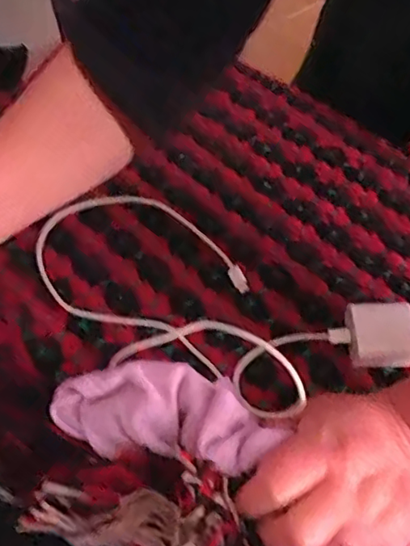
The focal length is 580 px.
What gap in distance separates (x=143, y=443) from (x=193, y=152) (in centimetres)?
28.1

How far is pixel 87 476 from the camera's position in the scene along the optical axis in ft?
1.068

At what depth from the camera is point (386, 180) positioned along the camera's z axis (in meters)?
0.510

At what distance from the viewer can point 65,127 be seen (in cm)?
36.5

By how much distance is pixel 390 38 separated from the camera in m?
0.540

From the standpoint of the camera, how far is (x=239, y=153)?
526mm

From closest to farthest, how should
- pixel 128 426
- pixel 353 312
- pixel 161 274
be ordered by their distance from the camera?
pixel 128 426 → pixel 353 312 → pixel 161 274

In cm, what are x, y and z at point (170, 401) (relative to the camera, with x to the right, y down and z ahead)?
(-2.0, 7.6, 33.8)

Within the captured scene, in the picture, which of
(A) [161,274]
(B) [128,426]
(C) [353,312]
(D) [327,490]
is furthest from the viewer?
(A) [161,274]

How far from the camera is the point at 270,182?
508mm

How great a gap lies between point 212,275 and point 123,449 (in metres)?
0.160

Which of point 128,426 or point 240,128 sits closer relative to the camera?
point 128,426

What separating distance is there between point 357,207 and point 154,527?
30.8 centimetres

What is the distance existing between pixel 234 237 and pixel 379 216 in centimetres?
12.3

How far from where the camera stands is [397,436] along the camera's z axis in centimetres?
34.4

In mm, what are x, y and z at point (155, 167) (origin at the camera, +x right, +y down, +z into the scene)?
(-44, -93, 508)

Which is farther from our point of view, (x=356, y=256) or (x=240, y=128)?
(x=240, y=128)

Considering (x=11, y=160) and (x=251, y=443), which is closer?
(x=251, y=443)

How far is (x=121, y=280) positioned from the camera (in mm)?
444

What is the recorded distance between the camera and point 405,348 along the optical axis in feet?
1.298

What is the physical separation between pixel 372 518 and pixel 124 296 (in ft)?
0.735

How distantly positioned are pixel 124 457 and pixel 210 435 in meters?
0.056

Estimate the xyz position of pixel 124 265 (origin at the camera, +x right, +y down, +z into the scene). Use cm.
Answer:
(-6.4, -0.6, 45.2)
